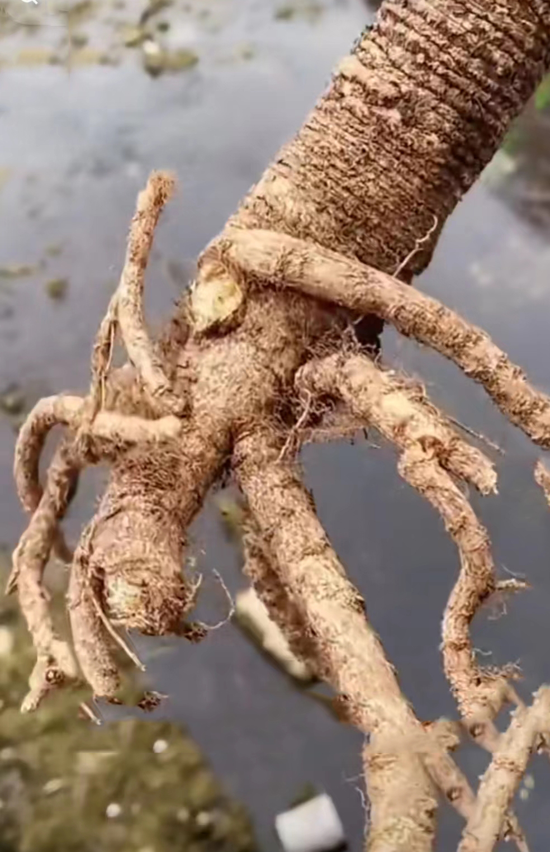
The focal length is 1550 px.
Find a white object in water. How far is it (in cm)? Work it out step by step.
Location: (268, 634)
Edge pixels: (237, 595), (306, 681)
Apparent size = √((306 - 237)² + (681 - 595)²) = 110 px
Actual size ≈ 7.0 cm
Distance from the camera = focal length · actual size / apparent size = 1550 · 7.0 / 110 = 98.6 cm
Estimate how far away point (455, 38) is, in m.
0.857
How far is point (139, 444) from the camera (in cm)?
83.5
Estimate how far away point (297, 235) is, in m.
0.877
